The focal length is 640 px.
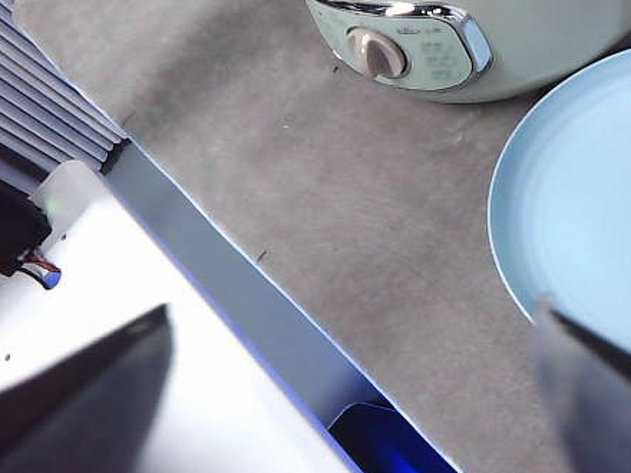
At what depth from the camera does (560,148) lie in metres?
0.38

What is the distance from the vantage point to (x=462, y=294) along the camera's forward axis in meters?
0.38

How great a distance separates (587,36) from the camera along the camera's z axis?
1.165ft

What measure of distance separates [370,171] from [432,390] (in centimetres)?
15.6

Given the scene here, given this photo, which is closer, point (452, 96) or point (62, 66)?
point (452, 96)

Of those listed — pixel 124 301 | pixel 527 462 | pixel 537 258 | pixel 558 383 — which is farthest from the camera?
pixel 124 301

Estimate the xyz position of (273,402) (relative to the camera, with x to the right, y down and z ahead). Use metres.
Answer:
(-0.026, 0.103, 0.412)

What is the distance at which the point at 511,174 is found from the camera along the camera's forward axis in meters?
0.38

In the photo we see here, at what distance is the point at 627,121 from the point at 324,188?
20.2cm

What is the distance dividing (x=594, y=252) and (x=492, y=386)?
93 mm

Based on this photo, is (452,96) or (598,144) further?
(452,96)

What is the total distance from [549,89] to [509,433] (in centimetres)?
21.4

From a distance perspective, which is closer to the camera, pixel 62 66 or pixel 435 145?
pixel 435 145

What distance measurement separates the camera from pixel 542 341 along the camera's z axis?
0.12 m

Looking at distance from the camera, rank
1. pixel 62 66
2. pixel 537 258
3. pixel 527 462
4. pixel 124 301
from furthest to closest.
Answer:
pixel 62 66, pixel 124 301, pixel 537 258, pixel 527 462

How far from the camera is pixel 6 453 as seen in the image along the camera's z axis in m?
0.08

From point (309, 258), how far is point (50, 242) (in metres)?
0.25

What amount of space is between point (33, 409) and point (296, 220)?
374 mm

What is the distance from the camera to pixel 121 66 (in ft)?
2.06

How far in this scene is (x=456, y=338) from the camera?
14.78 inches

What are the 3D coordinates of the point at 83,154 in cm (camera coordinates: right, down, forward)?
(-57.8, -20.8, 165.0)

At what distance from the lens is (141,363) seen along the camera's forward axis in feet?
0.38

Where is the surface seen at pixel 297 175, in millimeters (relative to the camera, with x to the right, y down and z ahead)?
(-13, -45, 477)
